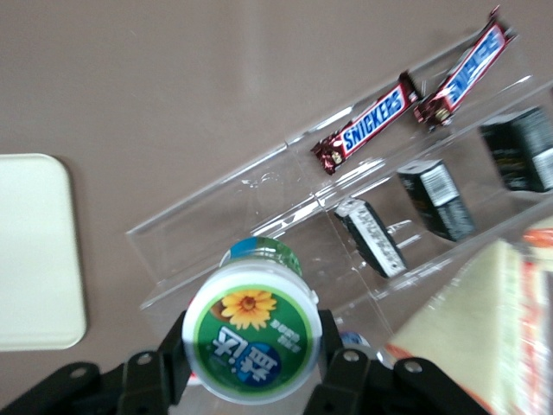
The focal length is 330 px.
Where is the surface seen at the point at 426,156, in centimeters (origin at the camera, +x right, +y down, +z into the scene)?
(18.5, -6.6, 42.0)

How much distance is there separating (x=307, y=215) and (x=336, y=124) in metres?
0.12

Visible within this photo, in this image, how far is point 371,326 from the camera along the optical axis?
1.445 feet

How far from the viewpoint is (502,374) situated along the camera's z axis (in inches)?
8.25

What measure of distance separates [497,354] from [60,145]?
51.2 cm

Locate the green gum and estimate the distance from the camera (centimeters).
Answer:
(253, 335), 12.6 centimeters

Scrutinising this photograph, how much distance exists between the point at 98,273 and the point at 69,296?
2.08 inches

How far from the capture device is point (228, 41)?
16.26 inches

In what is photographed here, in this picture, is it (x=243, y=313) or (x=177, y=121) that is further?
(x=177, y=121)

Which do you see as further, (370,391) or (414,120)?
(414,120)

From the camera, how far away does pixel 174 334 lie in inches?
4.94

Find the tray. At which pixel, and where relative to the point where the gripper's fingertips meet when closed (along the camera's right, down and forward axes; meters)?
[34,250], offset (-0.324, 0.004, 0.292)

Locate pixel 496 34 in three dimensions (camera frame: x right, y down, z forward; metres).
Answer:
(0.237, -0.191, 0.362)

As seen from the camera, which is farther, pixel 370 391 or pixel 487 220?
pixel 487 220

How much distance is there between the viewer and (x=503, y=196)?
1.340ft

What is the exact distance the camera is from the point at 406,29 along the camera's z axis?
1.338 feet

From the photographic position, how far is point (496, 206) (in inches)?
16.18

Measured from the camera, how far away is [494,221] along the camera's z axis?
0.41 meters

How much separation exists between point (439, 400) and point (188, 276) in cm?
40.5
